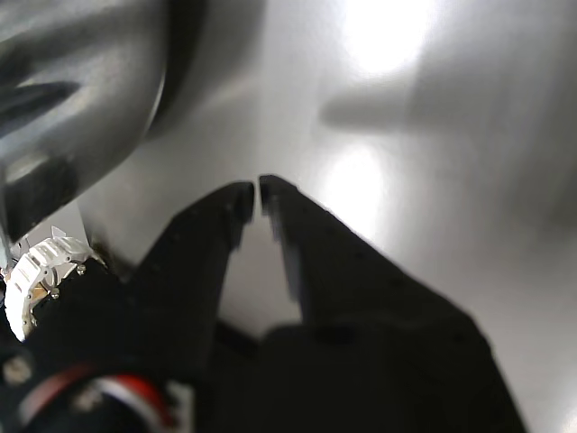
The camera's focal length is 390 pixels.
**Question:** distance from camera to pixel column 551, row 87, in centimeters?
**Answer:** 8.3 centimetres

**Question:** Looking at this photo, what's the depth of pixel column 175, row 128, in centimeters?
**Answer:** 18.2 centimetres

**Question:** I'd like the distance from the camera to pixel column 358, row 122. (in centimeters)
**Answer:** 13.0 centimetres

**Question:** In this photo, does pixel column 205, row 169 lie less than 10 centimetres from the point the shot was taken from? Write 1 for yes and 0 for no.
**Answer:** 0

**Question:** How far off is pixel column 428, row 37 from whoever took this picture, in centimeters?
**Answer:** 9.9 centimetres

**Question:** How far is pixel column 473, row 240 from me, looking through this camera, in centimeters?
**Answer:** 12.7 centimetres

